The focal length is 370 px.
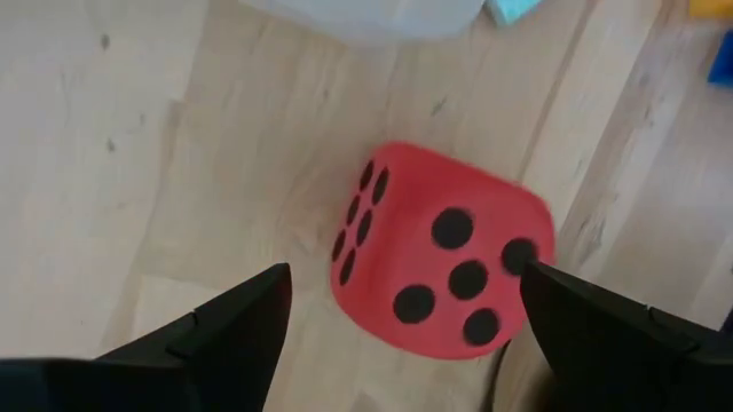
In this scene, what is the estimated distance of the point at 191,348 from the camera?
0.197 feet

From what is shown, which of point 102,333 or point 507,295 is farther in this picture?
point 102,333

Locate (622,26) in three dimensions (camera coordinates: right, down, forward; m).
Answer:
(0.152, -0.110, 0.221)

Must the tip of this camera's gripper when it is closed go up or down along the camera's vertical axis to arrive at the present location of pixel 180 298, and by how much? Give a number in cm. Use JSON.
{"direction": "down", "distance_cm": 3.1}

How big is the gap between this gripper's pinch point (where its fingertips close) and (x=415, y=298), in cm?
4.4

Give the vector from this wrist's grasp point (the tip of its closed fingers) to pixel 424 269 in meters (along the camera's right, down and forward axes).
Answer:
(0.012, 0.004, 0.037)

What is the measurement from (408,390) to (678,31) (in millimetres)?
290

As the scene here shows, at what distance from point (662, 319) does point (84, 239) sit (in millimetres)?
237

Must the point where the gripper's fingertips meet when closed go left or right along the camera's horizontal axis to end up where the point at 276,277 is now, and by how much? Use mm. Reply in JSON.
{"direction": "left", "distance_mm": 34}

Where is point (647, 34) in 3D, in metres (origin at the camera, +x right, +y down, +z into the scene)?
(0.171, -0.108, 0.225)

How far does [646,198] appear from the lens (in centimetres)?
25.6

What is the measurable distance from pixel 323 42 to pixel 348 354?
0.186 metres

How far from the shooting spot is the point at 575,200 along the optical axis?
9.64 inches

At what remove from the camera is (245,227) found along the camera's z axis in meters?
0.206

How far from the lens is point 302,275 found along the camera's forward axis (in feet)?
0.723

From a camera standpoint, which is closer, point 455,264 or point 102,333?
point 455,264

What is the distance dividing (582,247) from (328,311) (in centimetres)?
17.9

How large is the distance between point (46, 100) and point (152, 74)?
49 millimetres

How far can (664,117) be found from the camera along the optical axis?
24.2 cm

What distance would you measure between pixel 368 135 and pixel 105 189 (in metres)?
0.138

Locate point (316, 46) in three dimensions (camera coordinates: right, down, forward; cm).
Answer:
(-2.7, -8.4, 19.0)

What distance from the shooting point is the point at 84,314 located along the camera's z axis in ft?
0.656

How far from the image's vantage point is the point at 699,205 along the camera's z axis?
0.876 feet

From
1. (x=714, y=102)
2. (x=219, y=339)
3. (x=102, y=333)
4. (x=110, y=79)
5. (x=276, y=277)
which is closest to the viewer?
(x=219, y=339)

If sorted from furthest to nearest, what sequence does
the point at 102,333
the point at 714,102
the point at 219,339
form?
the point at 714,102 → the point at 102,333 → the point at 219,339

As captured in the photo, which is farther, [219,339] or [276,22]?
[276,22]

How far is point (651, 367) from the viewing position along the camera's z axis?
0.206 feet
